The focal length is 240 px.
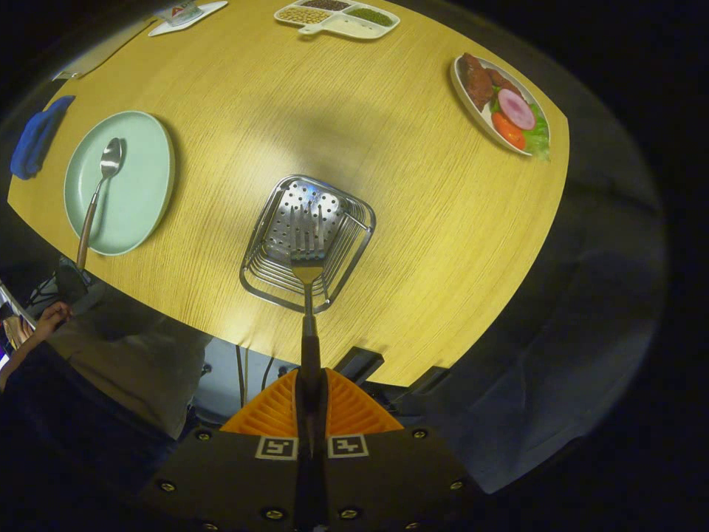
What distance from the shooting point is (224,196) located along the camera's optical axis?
0.744ft

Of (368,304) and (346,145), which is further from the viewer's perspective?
(368,304)

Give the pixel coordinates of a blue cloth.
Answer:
(36, 136)

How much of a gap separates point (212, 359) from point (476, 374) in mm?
1009

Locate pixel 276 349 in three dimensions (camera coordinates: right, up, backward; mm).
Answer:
(-111, -140, -321)

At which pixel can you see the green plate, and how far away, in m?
[145, 176], 0.186 m

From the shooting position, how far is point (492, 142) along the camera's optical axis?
257 millimetres

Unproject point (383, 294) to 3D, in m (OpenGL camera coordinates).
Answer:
(0.039, -0.042, -0.314)

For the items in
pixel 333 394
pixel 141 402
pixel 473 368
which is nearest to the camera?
pixel 333 394

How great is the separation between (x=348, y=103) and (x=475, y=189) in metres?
0.198

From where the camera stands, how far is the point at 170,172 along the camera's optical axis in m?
0.178

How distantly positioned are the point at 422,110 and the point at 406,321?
32.6 cm

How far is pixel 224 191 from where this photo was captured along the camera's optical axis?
0.225 metres

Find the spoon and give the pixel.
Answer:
[98, 189]

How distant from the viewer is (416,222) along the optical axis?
283mm

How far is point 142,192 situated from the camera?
192mm

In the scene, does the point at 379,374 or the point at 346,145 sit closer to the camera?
the point at 346,145

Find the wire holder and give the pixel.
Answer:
(308,244)

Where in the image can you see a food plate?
(459, 84)

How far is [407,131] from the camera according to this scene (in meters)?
0.237

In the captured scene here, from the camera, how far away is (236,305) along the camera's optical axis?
0.281 m

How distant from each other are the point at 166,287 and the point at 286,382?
0.255 m
